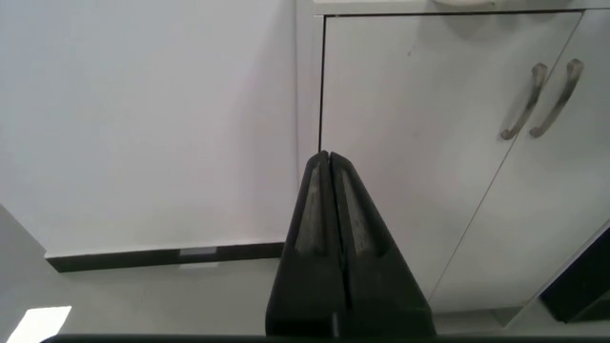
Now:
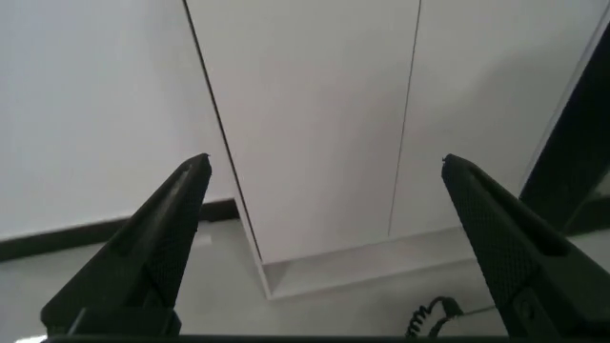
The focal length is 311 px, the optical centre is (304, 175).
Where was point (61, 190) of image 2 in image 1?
[108, 222]
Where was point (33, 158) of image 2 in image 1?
[88, 196]
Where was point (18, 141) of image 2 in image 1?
[77, 182]
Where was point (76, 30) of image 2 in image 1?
[142, 100]
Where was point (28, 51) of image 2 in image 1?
[97, 114]
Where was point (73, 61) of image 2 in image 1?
[136, 123]
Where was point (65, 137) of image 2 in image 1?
[118, 182]
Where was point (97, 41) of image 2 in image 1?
[160, 109]
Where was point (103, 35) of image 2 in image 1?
[166, 104]
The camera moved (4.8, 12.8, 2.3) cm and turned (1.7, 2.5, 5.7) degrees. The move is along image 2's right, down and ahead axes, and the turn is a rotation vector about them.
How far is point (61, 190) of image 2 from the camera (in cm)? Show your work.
Match in image 1: (108, 222)
Lens distortion: small
Corrected for the turn = (108, 222) rotated by (-1.7, -2.5, -5.7) degrees = (94, 254)
Disparity in y = 254 − 190 = 64 px
Pixels from centre = 254 − 175 = 79 px
Depth = (focal length × move down − pixels from centre × move ahead) / disparity = (311 × 12.8 − 79 × 2.3) / 64 = (3980.8 − 181.7) / 64 = 3799.1 / 64 = 59.4 cm
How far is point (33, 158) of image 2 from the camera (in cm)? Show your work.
Match in image 1: (88, 196)
Lens distortion: small
Corrected for the turn = (88, 196) rotated by (-1.7, -2.5, -5.7) degrees = (70, 229)
Disparity in y = 229 − 158 = 71 px
Pixels from centre = 229 − 175 = 54 px
Depth = (focal length × move down − pixels from centre × move ahead) / disparity = (311 × 12.8 − 54 × 2.3) / 71 = (3980.8 − 124.2) / 71 = 3856.6 / 71 = 54.3 cm
